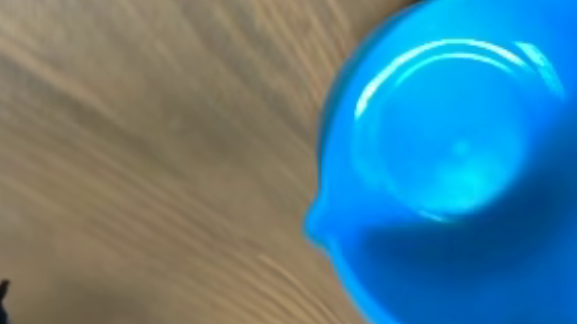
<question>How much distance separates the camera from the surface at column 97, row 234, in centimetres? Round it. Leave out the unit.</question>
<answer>50</answer>
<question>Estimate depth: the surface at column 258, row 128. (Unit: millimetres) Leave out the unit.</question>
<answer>507</answer>
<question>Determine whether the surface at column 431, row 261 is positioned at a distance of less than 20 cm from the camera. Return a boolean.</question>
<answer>True</answer>
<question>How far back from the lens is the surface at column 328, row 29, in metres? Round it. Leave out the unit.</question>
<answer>0.48</answer>
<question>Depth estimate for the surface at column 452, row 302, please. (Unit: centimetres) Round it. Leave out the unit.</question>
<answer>16</answer>
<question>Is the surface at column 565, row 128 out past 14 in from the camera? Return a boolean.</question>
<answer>False</answer>
